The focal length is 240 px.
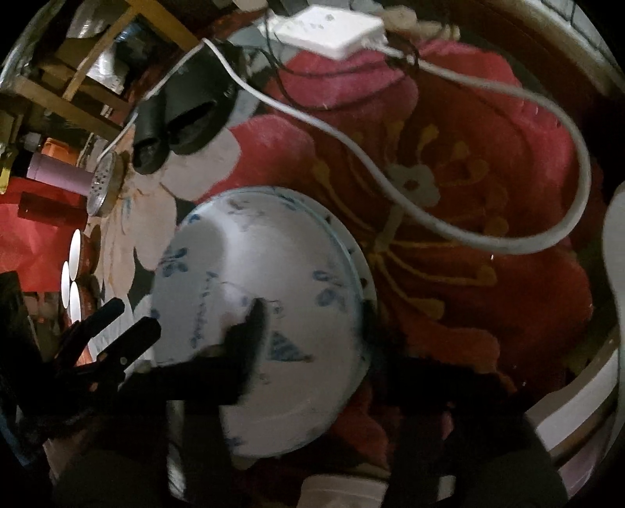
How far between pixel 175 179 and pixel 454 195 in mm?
322

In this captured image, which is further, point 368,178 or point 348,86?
point 348,86

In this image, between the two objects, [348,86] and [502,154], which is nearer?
[502,154]

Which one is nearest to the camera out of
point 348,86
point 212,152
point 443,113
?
point 443,113

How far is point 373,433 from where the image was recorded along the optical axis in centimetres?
14.8

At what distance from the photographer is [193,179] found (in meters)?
0.264

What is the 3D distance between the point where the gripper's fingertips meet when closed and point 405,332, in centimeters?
8.1

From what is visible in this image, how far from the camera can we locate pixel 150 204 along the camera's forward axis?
0.964ft

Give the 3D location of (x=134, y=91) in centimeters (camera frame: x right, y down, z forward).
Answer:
(-52.2, -47.2, 45.9)

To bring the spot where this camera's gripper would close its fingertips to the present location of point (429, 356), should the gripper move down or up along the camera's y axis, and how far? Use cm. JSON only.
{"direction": "down", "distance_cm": 4.4}

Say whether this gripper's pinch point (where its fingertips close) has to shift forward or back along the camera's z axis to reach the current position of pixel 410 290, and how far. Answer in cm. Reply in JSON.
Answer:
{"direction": "forward", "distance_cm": 3.3}

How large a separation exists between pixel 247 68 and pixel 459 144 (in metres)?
0.301

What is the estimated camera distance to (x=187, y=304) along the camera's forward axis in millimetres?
189

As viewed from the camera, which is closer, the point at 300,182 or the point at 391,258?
the point at 391,258

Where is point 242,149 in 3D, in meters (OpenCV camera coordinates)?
(-0.073, -0.109, 0.243)

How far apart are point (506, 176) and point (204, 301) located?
287 millimetres

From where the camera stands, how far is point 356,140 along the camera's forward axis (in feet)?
0.649

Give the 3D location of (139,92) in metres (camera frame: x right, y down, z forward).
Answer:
(-0.469, -0.434, 0.435)

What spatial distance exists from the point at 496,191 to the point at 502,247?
10.6cm

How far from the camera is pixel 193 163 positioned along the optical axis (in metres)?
0.271

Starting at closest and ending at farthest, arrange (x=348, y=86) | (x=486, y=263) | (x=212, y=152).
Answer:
(x=486, y=263) < (x=348, y=86) < (x=212, y=152)

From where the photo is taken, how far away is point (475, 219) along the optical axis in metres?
0.155

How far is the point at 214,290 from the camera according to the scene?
19.3 centimetres

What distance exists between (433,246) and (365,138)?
111 mm

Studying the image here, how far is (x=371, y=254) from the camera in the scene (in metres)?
0.178

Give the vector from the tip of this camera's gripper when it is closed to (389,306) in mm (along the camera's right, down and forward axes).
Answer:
(58, 7, 37)

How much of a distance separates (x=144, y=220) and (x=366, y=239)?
1.021 ft
